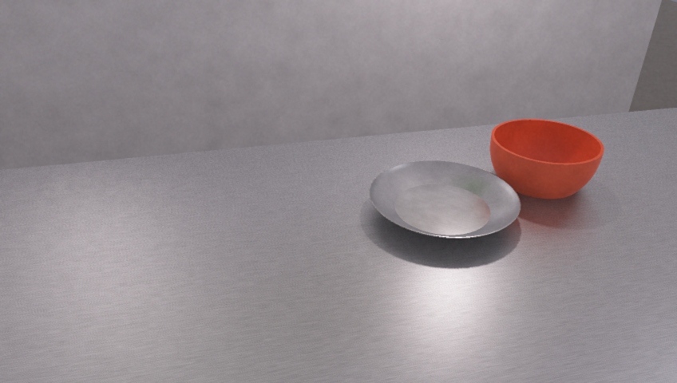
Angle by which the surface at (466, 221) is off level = 0°
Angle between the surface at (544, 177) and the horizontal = 82°
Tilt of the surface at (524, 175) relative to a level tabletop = 80°
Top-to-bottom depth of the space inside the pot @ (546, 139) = 0.068 metres
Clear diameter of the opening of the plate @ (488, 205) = 0.214 metres
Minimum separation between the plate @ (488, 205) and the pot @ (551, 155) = 0.012 metres
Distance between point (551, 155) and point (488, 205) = 0.204 metres
